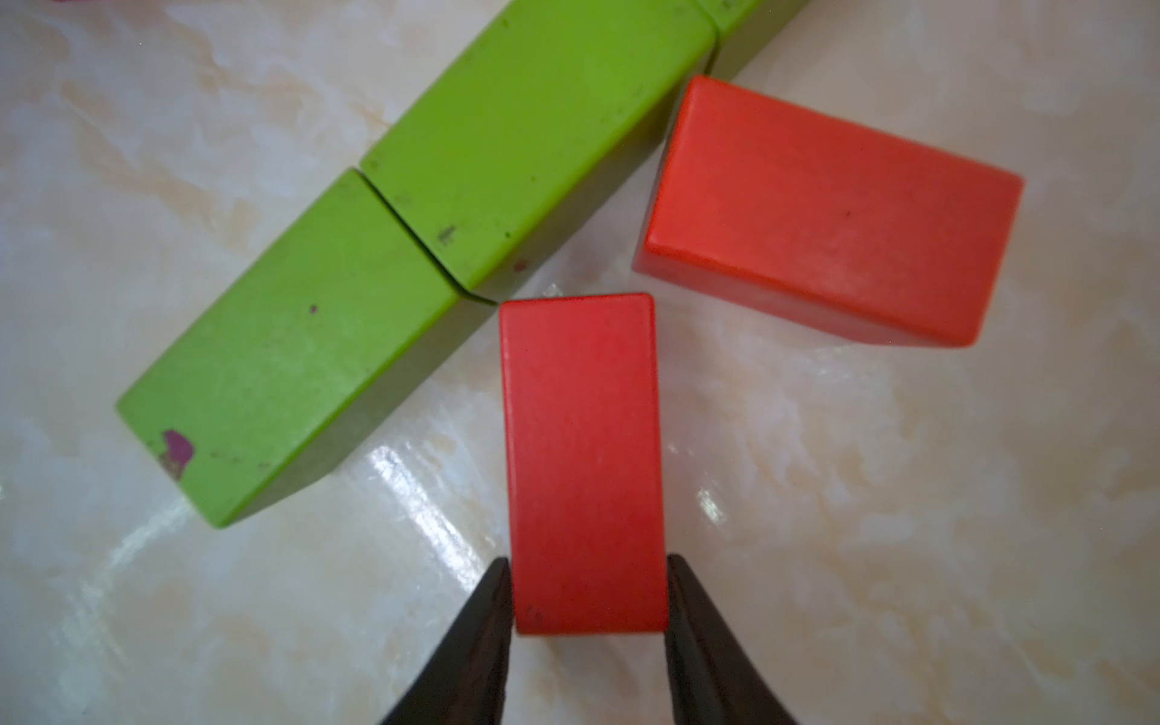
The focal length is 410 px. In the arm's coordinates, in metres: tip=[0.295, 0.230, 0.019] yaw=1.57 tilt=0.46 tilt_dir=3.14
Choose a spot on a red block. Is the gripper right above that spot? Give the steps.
Red block: at (586, 509)
Where the gripper would land: (583, 583)
Offset right in the picture ≈ 0.000 m
Offset up in the picture ≈ 0.024 m
Picture right, in the arm's axes = (cos(yaw), sin(yaw)) = (cos(1.57), sin(1.57)) = (0.001, 1.000)
Picture up, in the arm's axes = (-sin(yaw), cos(yaw)) = (-1.000, 0.001)
Move = offset right · picture right + offset up · picture up = 0.000 · (0.001, 1.000) + 0.024 · (-1.000, 0.001) = (-0.024, 0.000) m
Goal = tip + move = (0.295, 0.230) + (-0.024, 0.000) = (0.271, 0.230) m
Distance to move = √((-0.024)² + 0.000²) = 0.024 m
Lined up (within 0.02 m)? 0.024 ≥ 0.02, so no
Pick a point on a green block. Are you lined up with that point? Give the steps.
Green block: at (344, 315)
Where the gripper would land: (583, 583)
Offset right in the picture ≈ -0.043 m
Offset up in the picture ≈ 0.056 m
Picture right, in the arm's axes = (cos(yaw), sin(yaw)) = (cos(1.57), sin(1.57)) = (0.001, 1.000)
Picture up, in the arm's axes = (-sin(yaw), cos(yaw)) = (-1.000, 0.001)
Move = offset right · picture right + offset up · picture up = -0.043 · (0.001, 1.000) + 0.056 · (-1.000, 0.001) = (-0.056, -0.043) m
Goal = tip + move = (0.295, 0.230) + (-0.056, -0.043) = (0.239, 0.187) m
Distance to move = √((-0.056)² + (-0.043)²) = 0.071 m
Lined up (within 0.02 m)? 0.071 ≥ 0.02, so no
